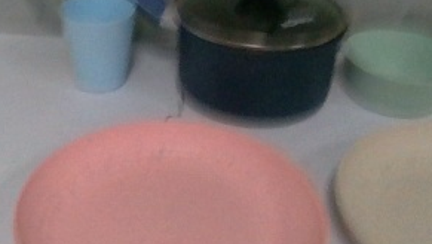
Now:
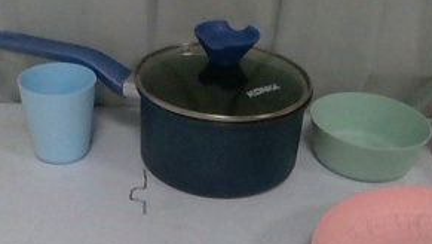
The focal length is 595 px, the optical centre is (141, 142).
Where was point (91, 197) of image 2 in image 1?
[128, 122]
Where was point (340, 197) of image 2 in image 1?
[370, 130]
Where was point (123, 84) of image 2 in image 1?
[161, 15]
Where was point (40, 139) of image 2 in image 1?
[80, 66]
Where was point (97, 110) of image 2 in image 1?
[134, 43]
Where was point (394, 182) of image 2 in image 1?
[424, 118]
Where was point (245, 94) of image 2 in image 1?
[280, 25]
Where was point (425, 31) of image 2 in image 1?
out of view
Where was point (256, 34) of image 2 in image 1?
out of view
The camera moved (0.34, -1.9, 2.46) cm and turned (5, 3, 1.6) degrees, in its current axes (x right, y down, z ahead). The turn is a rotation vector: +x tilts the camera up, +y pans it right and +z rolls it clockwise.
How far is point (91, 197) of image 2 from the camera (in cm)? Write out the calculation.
Same point in image 1: (128, 122)
Lens distortion: small
With the camera's turn undone = (128, 122) rotated by (-5, -3, -1.6) degrees = (97, 175)
Parallax in y = 175 − 197 = -22 px
Pixels from centre = 175 − 142 = 33 px
Depth = (focal length × move down − pixels from centre × move ahead) / parallax = (595 × (-1.9) − 33 × 2.46) / (-22) = (-1130.5 − 81.18) / (-22) = -1211.68 / (-22) = 55.1 cm
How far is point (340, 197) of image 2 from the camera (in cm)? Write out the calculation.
Same point in image 1: (370, 130)
Lens distortion: small
With the camera's turn undone = (370, 130) rotated by (-5, -3, -1.6) degrees = (336, 176)
Parallax in y = 176 − 197 = -21 px
Pixels from centre = 176 − 142 = 34 px
Depth = (focal length × move down − pixels from centre × move ahead) / parallax = (595 × (-1.9) − 34 × 2.46) / (-21) = (-1130.5 − 83.64) / (-21) = -1214.14 / (-21) = 57.8 cm
